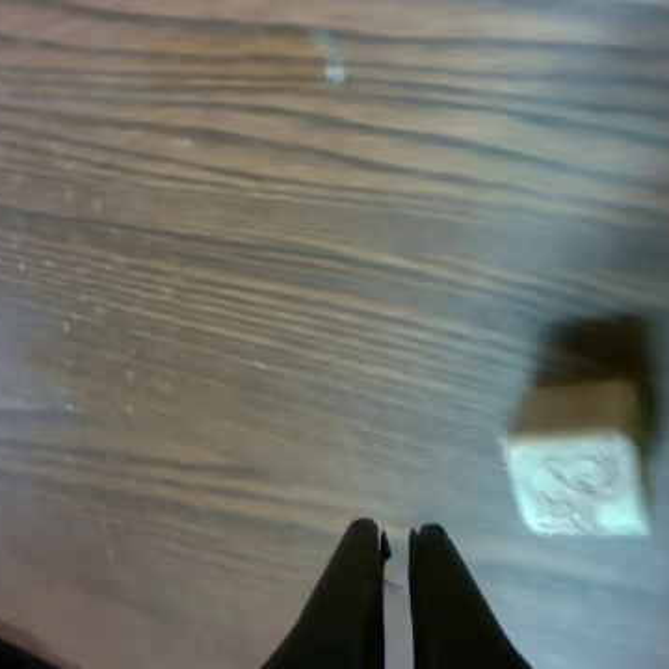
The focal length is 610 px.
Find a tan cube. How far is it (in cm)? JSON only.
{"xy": [573, 458], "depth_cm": 14.5}
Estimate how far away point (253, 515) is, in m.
0.246
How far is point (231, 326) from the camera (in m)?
0.211
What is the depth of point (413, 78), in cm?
15.5
